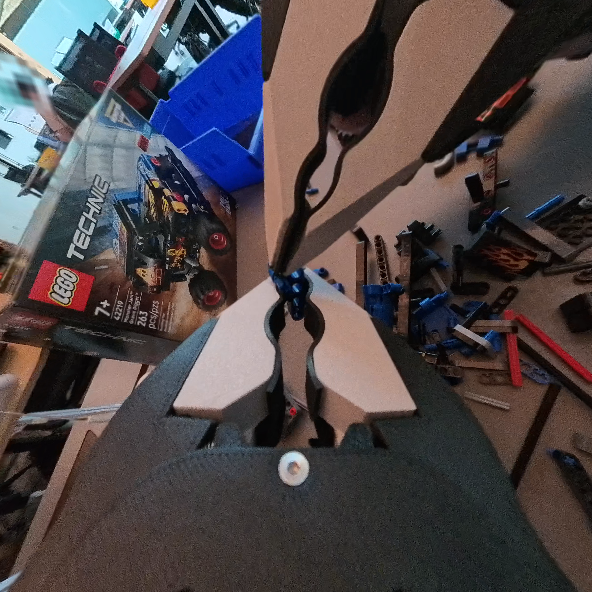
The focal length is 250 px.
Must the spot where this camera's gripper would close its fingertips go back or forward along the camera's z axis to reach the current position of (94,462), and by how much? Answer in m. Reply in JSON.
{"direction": "back", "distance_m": 0.098}

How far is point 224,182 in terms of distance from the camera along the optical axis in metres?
0.400

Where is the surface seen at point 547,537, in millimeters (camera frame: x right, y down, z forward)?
(132, 127, 131)

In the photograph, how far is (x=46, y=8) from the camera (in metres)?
3.981

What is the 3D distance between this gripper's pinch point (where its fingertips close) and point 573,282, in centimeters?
17.7

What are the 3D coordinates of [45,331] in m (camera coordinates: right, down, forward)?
(-0.180, 0.026, 0.178)

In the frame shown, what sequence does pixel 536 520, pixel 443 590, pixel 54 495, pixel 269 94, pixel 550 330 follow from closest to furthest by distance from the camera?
pixel 443 590
pixel 269 94
pixel 536 520
pixel 550 330
pixel 54 495

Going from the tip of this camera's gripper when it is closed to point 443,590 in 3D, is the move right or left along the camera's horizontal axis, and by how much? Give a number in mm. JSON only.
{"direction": "right", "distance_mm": 21}

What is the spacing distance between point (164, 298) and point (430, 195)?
10.48 inches

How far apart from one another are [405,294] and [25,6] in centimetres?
730.3

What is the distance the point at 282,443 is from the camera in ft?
0.745

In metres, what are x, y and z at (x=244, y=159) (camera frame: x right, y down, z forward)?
(-0.070, -0.187, 0.341)

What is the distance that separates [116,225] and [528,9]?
26.7 centimetres

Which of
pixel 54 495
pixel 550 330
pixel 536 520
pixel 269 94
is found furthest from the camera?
pixel 54 495

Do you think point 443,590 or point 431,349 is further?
point 431,349

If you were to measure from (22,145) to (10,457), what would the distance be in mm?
5226

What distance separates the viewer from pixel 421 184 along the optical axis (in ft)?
0.785

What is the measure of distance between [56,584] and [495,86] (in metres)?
0.144

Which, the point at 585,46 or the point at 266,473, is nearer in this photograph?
the point at 266,473

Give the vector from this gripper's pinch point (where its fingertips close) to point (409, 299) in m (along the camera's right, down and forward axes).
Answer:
(0.087, 0.018, 0.038)

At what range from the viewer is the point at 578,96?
0.191m

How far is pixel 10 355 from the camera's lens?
19.9 cm

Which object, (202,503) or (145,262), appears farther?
(145,262)

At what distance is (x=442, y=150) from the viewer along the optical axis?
80 millimetres

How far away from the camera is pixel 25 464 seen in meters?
2.042

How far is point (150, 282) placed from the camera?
22.7cm

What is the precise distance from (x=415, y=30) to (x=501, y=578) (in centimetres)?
12.3
